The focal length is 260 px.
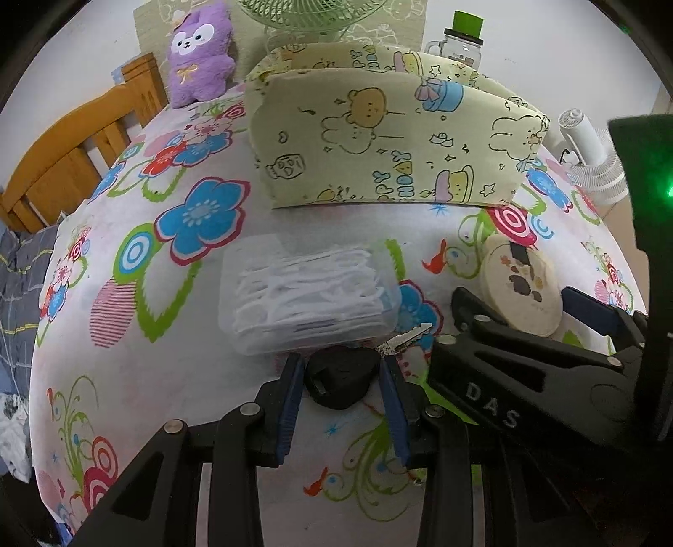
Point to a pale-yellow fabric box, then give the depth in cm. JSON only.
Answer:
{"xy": [390, 139], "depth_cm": 12.5}

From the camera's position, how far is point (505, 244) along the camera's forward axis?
0.157m

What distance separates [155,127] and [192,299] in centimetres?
38.3

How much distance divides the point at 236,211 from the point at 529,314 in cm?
21.5

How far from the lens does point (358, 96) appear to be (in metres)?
0.098

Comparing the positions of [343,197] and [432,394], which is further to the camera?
[343,197]

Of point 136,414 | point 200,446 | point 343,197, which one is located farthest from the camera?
point 343,197

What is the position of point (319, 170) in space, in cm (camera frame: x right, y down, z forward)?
(-1.2, -7.5, 14.4)

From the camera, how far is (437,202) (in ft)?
0.578

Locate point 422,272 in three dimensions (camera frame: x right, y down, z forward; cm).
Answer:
(5.1, -1.3, 15.3)

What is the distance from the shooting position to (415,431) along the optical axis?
0.222 ft

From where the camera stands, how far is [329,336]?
121 mm

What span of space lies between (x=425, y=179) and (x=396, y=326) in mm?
99

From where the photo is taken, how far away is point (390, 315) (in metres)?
0.123

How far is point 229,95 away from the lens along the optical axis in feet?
1.043

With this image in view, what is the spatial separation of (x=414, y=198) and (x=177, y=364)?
0.615ft

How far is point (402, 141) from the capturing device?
125mm

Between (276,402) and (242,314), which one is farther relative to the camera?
(242,314)
